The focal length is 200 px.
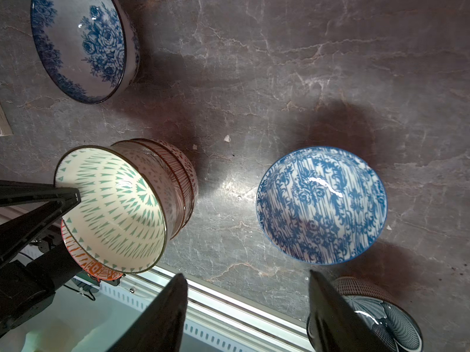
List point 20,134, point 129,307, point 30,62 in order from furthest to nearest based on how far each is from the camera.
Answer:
point 129,307 → point 20,134 → point 30,62

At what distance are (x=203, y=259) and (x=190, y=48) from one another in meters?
0.282

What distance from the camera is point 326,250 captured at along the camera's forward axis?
8.21 inches

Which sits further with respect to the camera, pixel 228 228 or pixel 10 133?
pixel 10 133

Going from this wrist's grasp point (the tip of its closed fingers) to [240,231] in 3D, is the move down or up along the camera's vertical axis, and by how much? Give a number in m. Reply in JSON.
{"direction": "down", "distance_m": 0.027}

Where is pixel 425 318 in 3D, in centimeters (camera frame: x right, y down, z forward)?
(24.9, 17.4, 24.8)

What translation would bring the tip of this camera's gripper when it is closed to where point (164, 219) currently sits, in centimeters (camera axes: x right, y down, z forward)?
(-6.5, -1.5, 7.8)

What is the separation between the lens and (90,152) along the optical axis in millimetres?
186

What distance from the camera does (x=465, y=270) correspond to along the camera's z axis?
21.6cm

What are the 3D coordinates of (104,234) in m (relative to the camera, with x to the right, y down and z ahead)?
(-0.142, 0.060, 0.225)

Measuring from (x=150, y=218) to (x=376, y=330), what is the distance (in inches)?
12.17

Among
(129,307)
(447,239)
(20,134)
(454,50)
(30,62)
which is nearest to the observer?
(454,50)

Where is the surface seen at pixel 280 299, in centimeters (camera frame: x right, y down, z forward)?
(7.1, 17.9, 30.8)

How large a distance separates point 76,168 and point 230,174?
0.161m

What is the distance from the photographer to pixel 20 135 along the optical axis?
362 mm

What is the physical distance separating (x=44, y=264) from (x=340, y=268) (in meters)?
0.474

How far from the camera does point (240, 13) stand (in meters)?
0.204

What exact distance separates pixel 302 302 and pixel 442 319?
0.172 meters

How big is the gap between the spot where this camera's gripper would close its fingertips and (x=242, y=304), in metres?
0.281

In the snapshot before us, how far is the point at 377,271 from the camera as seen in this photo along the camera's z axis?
0.248 metres

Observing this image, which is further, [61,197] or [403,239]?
[403,239]

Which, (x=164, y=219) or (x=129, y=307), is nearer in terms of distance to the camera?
(x=164, y=219)

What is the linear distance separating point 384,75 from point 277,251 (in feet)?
0.763

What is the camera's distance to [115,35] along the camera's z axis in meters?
0.243

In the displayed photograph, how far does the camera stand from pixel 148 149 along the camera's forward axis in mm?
196

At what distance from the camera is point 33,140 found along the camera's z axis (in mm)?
356

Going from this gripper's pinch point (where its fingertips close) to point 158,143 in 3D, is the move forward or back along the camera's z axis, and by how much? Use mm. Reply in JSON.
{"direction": "forward", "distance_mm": 118}
